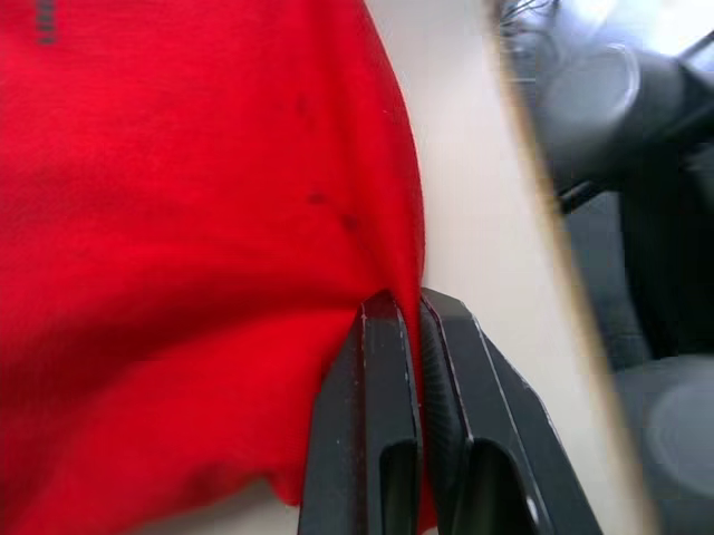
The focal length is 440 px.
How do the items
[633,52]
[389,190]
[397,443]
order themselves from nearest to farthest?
[397,443] < [389,190] < [633,52]

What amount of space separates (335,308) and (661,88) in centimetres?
32.0

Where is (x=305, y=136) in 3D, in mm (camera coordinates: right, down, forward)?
(-14, -34, 113)

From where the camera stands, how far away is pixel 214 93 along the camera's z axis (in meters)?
0.122

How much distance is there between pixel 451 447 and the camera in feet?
0.200

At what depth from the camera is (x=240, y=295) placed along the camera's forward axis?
0.093m

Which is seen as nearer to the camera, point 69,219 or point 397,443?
point 397,443

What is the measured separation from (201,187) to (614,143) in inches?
11.97

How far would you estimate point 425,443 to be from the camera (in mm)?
67

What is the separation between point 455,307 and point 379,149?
0.129ft

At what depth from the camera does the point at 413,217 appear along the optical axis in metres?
0.090

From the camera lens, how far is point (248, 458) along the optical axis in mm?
74

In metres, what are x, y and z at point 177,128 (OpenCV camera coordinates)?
(-0.048, -0.037, 0.117)

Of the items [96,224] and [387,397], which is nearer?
[387,397]

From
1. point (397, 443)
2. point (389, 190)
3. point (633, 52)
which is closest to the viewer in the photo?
point (397, 443)

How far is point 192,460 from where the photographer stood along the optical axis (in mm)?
76

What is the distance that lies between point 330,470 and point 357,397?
0.037 feet

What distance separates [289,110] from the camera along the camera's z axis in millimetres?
117

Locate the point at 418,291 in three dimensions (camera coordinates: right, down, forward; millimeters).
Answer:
(12, 5, 83)

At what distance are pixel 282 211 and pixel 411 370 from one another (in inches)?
2.29

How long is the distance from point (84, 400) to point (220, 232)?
0.045 meters

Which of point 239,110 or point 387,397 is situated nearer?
point 387,397

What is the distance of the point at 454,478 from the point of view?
0.061 meters
